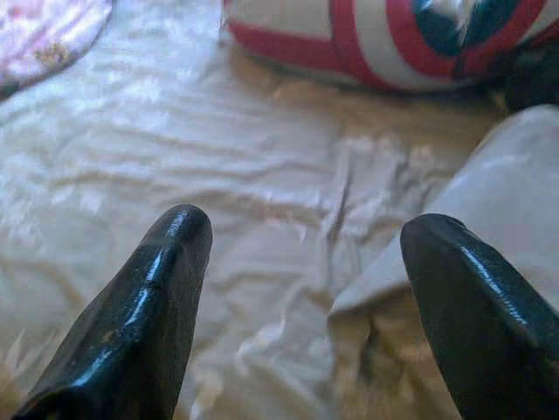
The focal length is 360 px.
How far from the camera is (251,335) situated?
0.371 meters

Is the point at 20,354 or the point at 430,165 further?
the point at 430,165

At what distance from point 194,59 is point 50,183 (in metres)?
0.441

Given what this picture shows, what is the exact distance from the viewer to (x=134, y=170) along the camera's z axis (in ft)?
1.692

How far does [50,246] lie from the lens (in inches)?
16.02

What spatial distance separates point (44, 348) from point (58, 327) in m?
0.021

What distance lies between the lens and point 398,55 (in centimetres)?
67.3

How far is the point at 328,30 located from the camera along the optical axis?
67.5 cm

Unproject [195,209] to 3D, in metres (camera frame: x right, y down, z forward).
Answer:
(-0.023, 0.000, 0.095)

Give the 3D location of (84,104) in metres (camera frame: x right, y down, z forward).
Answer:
(-0.343, -0.181, 0.607)

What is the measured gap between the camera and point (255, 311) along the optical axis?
1.280 feet

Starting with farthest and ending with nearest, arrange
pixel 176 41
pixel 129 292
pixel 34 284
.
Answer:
pixel 176 41, pixel 34 284, pixel 129 292

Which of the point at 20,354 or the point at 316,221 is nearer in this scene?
the point at 20,354

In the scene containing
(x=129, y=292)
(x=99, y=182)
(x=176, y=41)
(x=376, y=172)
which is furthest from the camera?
(x=176, y=41)

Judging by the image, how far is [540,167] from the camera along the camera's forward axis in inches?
19.28

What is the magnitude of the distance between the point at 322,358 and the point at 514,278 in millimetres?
328

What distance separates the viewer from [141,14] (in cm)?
89.0

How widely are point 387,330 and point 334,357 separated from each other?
0.196 ft

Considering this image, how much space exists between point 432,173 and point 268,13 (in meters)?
0.448

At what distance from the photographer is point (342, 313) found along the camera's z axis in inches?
13.42

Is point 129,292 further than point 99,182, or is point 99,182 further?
point 99,182

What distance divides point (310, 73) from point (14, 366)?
2.292 ft

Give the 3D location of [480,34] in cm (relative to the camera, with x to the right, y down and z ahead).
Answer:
(38.1, -33.0, 66.1)
